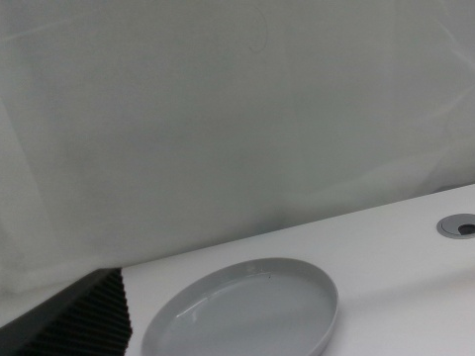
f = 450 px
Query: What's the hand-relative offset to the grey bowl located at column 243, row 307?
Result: Move the gripper 0.062 meters left, 0.214 meters down and 0.286 meters forward.
